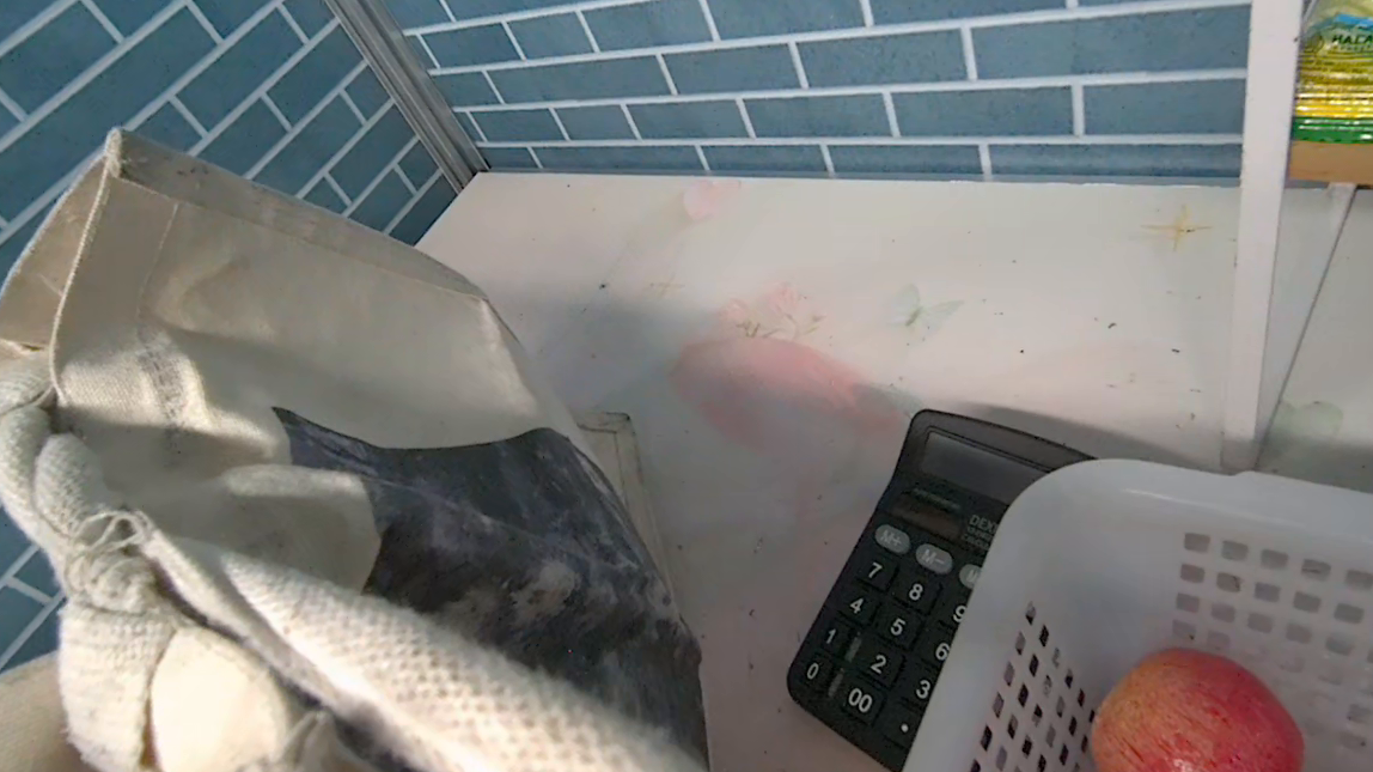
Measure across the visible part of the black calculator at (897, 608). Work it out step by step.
Real size ~ 14.8 cm
Edges: (828, 725), (1006, 428)
Apparent size = sqrt((1006 - 828)**2 + (725 - 428)**2) = 346 px
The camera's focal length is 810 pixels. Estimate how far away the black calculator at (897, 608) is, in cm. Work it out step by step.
Distance from the camera = focal length * real size / apparent size = 810 * 14.8 / 346 = 34.6 cm
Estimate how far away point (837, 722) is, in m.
0.353
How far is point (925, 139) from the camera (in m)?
0.578
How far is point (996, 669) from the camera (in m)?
0.254
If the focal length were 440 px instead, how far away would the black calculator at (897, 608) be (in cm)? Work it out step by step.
Distance from the camera = focal length * real size / apparent size = 440 * 14.8 / 346 = 18.8 cm
